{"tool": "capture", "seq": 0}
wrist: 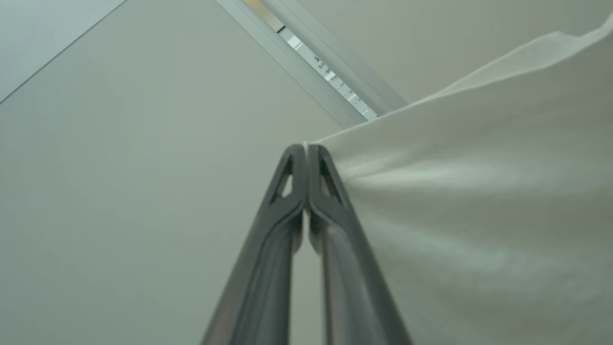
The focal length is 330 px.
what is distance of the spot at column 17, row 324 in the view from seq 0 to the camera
40.6 cm.

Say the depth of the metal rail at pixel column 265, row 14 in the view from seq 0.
46.1 cm.

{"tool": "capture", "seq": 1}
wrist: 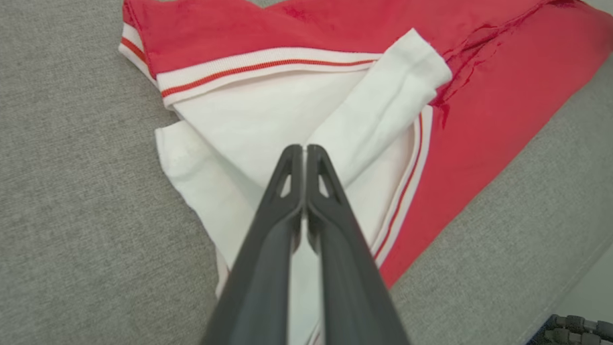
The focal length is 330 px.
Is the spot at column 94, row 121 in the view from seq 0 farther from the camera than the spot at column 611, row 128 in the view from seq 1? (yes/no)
Yes.

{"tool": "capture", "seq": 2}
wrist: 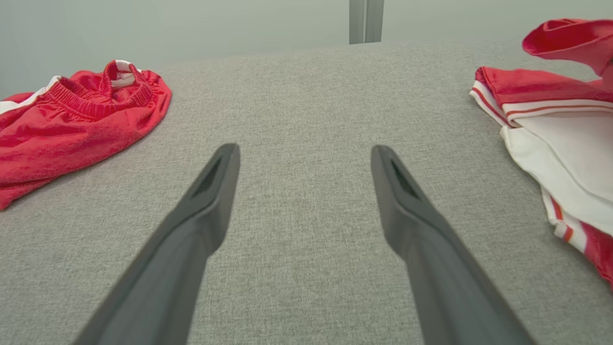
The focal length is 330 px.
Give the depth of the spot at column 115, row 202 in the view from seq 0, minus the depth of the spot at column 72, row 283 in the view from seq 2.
21.4 cm.

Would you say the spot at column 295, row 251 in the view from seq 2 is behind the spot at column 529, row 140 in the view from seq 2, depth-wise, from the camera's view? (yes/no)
No.

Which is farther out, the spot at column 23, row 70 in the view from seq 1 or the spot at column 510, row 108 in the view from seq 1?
The spot at column 510, row 108 in the view from seq 1.

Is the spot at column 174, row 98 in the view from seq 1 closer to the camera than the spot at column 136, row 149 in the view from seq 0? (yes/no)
Yes.

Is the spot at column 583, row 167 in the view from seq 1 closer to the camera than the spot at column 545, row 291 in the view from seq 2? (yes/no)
No.

